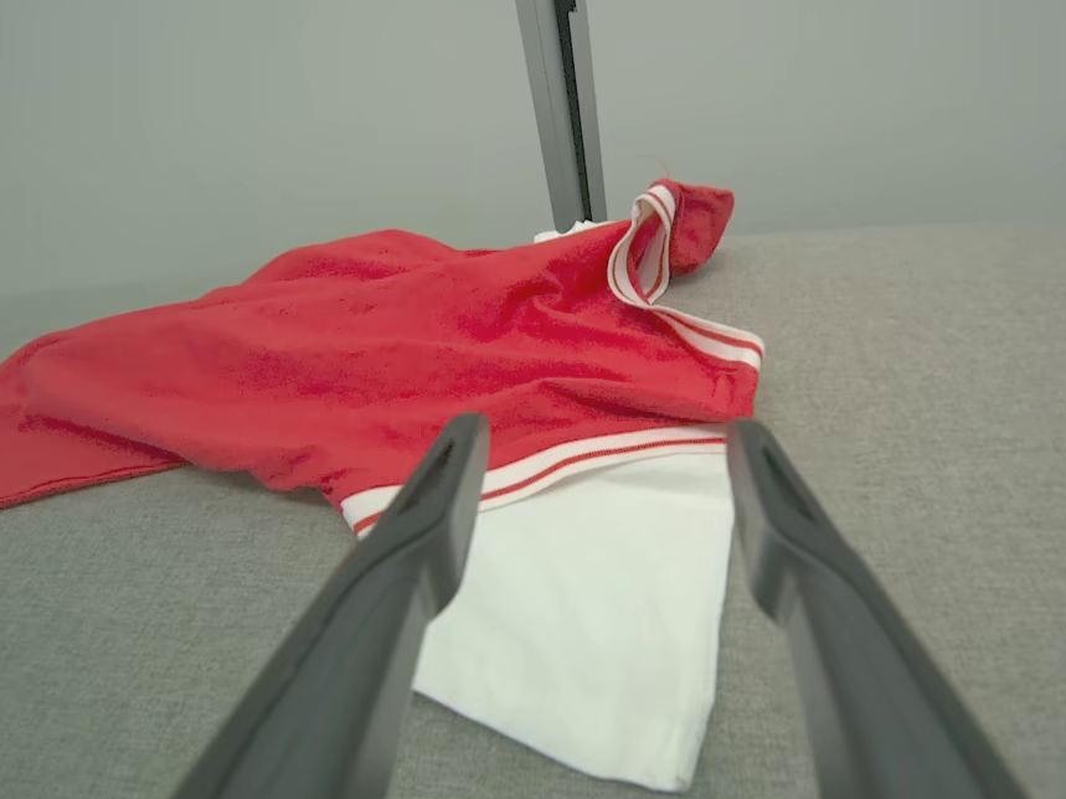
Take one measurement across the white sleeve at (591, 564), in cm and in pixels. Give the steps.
True size ≈ 10.5 cm
Edge pixels: (549, 758), (616, 457)
Size in the image = √((616 - 549)² + (758 - 457)²) = 308 px
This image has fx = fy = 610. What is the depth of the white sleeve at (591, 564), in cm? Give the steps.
Distance = focal length × true size / size in the image = 610 × 10.5 / 308 = 20.8 cm
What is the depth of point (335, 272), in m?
0.353
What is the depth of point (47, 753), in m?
0.181
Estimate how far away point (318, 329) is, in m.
0.303
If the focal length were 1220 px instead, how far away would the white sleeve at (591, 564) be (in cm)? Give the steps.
Distance = focal length × true size / size in the image = 1220 × 10.5 / 308 = 41.6 cm
